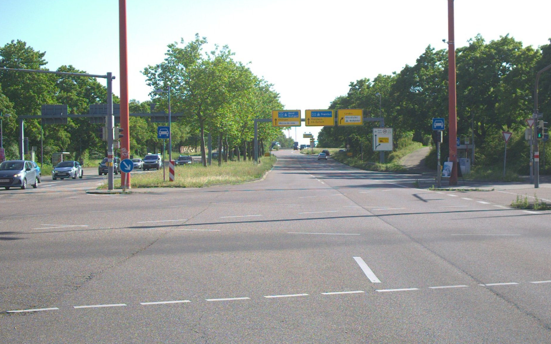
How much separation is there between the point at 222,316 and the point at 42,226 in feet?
41.1

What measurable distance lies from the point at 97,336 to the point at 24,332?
0.71 m

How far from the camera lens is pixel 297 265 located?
1440 centimetres

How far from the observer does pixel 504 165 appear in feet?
259

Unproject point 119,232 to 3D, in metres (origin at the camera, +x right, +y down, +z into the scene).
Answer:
(-3.14, 1.21, 20.46)

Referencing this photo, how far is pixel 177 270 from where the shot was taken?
1377 cm

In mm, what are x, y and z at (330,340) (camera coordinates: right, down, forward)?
(470, 1448, 8785)

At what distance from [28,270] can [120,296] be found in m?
2.87

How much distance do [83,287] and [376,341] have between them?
15.5ft

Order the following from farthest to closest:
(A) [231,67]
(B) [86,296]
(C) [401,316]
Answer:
(A) [231,67]
(B) [86,296]
(C) [401,316]

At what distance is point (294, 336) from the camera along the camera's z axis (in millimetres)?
8966

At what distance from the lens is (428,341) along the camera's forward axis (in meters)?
8.64

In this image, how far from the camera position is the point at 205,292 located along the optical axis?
462 inches

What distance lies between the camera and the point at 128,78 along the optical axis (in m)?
47.8

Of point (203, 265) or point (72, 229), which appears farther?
point (72, 229)

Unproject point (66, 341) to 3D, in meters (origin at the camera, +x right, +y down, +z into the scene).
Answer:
(-1.77, 1.43, 8.61)

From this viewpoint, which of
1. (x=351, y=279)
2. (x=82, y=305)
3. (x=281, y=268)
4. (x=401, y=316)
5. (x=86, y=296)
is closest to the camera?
(x=401, y=316)

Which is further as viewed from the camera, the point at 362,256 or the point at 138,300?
the point at 362,256

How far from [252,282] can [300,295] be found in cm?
110

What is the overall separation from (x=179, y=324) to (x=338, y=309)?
1825 mm

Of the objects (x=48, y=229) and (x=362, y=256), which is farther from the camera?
(x=48, y=229)

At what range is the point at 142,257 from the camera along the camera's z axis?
50.8 feet

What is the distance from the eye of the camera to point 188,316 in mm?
10014
